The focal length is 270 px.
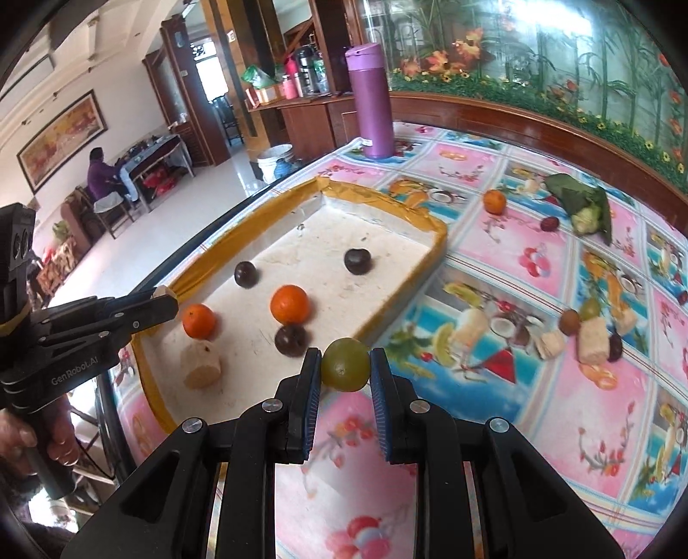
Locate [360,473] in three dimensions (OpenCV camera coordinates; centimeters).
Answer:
(1.2, 12.4, 14.4)

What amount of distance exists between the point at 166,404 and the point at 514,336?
0.306 meters

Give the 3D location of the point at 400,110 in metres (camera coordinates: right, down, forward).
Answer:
(0.303, -0.911, 1.115)

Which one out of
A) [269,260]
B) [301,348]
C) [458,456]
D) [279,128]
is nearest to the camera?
[458,456]

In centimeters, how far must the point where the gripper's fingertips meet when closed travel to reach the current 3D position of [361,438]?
7.6

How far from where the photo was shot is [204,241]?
1.187 ft

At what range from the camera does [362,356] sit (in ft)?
0.373

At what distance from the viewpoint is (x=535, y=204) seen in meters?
0.290

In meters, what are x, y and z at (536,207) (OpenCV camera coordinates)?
(0.273, -0.111, 0.285)

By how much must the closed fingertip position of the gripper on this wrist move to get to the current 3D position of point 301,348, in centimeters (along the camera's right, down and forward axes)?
(-3.4, 1.2, 7.8)

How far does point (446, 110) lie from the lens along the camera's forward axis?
3.186 ft

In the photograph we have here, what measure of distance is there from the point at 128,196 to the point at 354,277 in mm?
3928

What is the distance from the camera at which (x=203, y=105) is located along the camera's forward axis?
2.577 meters

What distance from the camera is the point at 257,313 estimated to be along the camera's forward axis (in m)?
0.249

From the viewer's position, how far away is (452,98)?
35.36 inches

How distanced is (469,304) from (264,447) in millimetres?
205

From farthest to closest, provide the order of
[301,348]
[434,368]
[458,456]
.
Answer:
[301,348]
[434,368]
[458,456]

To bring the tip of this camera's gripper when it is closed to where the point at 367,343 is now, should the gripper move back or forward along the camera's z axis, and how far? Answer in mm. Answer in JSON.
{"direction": "forward", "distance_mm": 66}

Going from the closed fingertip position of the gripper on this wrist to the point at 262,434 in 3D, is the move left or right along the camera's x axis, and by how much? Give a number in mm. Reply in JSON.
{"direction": "left", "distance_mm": 24}

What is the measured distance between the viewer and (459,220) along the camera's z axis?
11.41 inches

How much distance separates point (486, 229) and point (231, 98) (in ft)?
8.019

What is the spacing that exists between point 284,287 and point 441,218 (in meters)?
0.202

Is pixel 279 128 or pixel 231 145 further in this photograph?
pixel 231 145

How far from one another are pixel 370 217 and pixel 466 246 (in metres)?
0.114

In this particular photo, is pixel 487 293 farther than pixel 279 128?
No

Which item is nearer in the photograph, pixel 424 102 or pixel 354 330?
pixel 354 330

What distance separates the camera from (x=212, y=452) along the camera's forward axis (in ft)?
0.205
